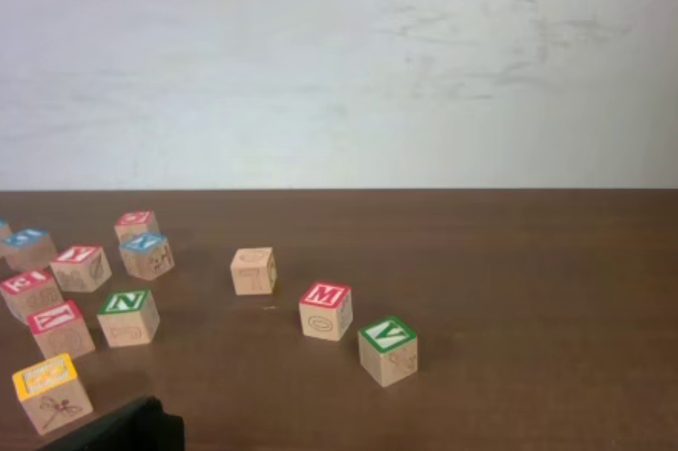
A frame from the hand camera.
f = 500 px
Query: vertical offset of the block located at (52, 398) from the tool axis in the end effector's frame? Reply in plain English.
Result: The up/down move of the end effector in its own frame that lines it up with the block located at (52, 398) is 0.139 metres down.
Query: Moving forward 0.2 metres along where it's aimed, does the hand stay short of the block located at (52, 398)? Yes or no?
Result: No.
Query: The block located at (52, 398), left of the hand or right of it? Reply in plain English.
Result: Aligning the TCP with the block located at (52, 398) requires a shift to the left.
